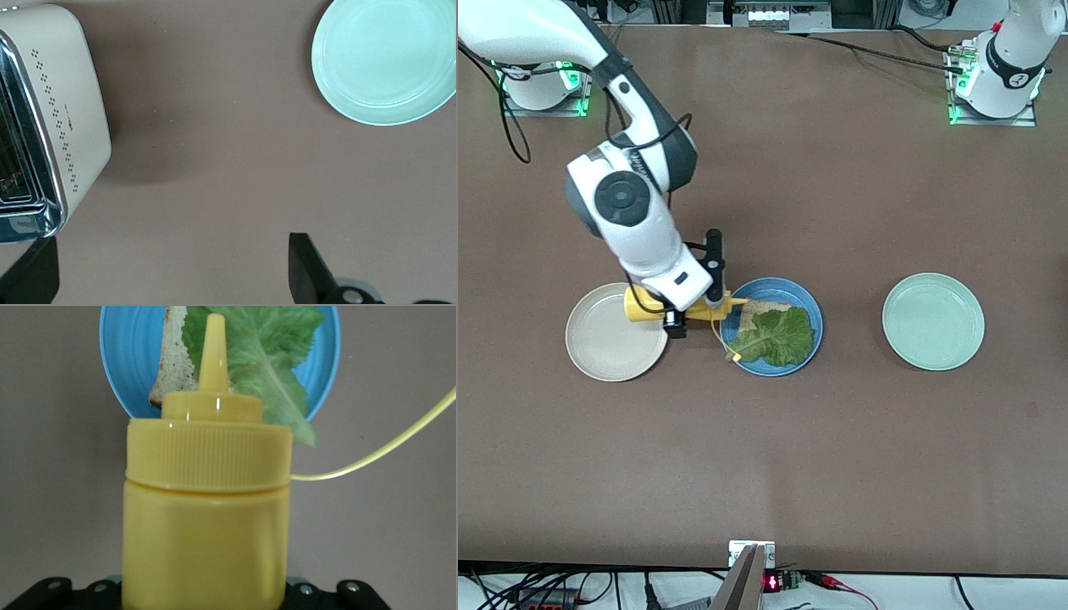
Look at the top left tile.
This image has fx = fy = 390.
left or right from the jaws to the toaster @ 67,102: Left.
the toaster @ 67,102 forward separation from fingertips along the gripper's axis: 280 millimetres.
